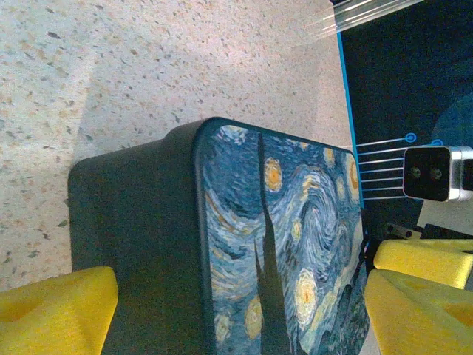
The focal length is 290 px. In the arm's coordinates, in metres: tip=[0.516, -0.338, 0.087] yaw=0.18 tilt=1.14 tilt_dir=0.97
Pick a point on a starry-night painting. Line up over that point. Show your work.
Starry-night painting: at (284, 234)
Where the gripper would land: (240, 282)
Error right in the image ≈ 0.021 m
Error up in the image ≈ 0.015 m
Image right, in the arm's axes = (cos(yaw), sin(yaw)) = (cos(0.18), sin(0.18)) = (0.984, 0.179)
Image up, in the arm's axes = (-sin(yaw), cos(yaw)) = (-0.179, 0.984)
Move = error right · image right + error up · image up = 0.021 · (0.984, 0.179) + 0.015 · (-0.179, 0.984) = (0.018, 0.019) m
Goal = tip + move = (0.516, -0.338) + (0.018, 0.019) = (0.534, -0.319) m
Distance to move = √(0.018² + 0.019²) = 0.026 m
Lined up before moving (within 0.02 m)? 0.026 ≥ 0.02, so no
